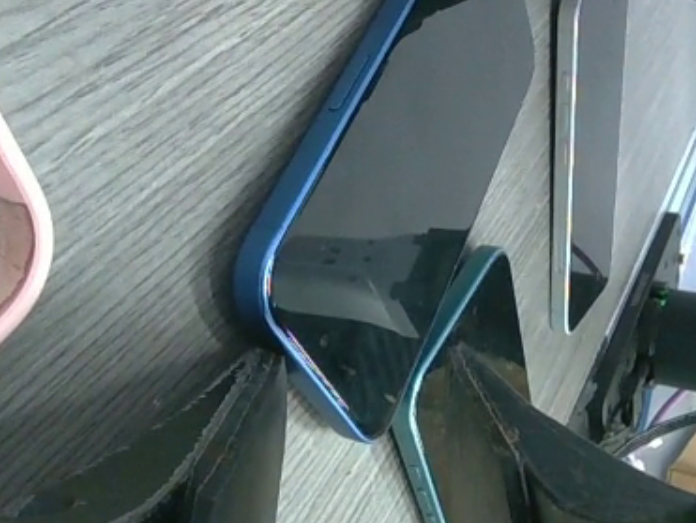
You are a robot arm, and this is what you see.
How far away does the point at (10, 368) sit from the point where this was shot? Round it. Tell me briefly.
Its depth is about 4 inches.
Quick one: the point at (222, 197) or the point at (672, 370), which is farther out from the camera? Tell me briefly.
I'd go with the point at (672, 370).
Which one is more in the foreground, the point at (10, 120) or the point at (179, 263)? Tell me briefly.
Should be the point at (10, 120).
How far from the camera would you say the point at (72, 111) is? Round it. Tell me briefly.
Approximately 4 inches.
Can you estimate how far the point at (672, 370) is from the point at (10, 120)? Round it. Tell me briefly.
Roughly 17 inches in a straight line.
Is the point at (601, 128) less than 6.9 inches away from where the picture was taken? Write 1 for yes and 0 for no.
0
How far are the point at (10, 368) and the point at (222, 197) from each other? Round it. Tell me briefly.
Looks like 2 inches.
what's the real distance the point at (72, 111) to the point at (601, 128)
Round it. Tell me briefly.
roughly 10 inches
